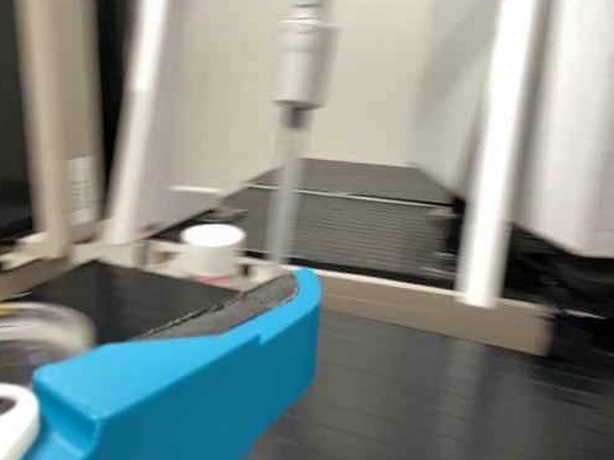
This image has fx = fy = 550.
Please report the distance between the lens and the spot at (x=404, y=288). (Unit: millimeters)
approximately 407 millimeters
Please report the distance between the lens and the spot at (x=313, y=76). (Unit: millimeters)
approximately 362 millimeters
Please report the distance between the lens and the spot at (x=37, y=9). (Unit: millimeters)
approximately 356 millimeters
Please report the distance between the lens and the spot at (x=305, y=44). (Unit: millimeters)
approximately 353 millimeters
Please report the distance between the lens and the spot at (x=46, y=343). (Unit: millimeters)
approximately 280 millimeters
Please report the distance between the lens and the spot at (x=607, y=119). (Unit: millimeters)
approximately 297 millimeters
